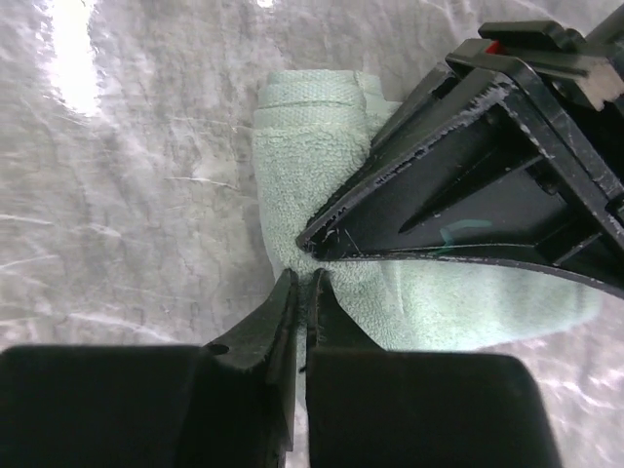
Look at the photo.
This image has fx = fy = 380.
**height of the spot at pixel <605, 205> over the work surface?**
~8.6 centimeters

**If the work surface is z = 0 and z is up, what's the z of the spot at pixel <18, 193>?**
~0.0 centimeters

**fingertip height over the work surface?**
~2.7 centimeters

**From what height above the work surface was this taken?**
~16.2 centimeters

